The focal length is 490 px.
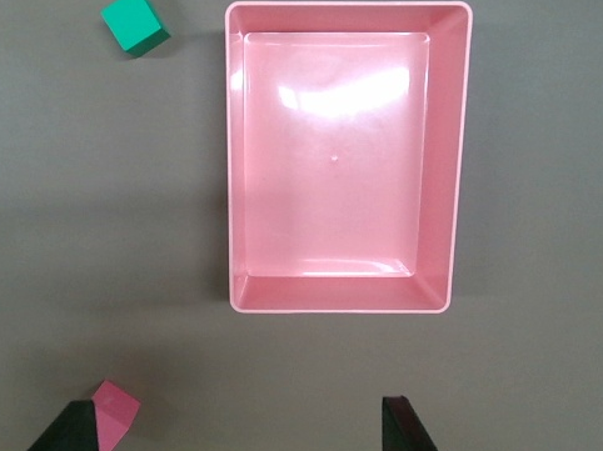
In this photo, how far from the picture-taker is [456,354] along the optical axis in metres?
0.657

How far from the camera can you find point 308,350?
649 mm

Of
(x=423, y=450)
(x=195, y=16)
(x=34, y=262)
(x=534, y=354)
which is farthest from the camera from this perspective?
(x=534, y=354)

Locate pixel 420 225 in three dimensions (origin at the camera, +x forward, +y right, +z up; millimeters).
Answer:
(614, 148, 0)

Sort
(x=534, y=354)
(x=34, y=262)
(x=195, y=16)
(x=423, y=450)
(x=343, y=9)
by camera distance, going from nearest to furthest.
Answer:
1. (x=423, y=450)
2. (x=343, y=9)
3. (x=195, y=16)
4. (x=34, y=262)
5. (x=534, y=354)

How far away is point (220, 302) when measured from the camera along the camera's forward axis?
24.83 inches

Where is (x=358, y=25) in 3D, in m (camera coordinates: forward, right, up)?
(0.541, 0.063, 0.222)

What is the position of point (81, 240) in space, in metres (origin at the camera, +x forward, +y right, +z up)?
(0.607, -0.283, -0.019)

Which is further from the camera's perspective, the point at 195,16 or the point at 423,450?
the point at 195,16

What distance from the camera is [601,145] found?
1.995 feet

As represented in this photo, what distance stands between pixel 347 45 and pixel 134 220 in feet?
1.106

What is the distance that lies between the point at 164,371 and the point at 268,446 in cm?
18.2

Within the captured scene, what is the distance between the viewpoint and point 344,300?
0.559 meters

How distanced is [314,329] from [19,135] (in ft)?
1.470

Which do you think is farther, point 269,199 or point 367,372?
point 367,372

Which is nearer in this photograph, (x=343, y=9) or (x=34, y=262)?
(x=343, y=9)

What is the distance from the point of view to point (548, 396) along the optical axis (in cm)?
67.5

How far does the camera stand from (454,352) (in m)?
0.657

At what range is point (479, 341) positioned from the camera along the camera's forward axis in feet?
2.148

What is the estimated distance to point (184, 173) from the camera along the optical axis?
1.954 feet

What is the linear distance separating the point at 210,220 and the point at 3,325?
321 millimetres

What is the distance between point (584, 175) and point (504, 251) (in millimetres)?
132

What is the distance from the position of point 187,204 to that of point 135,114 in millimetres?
126
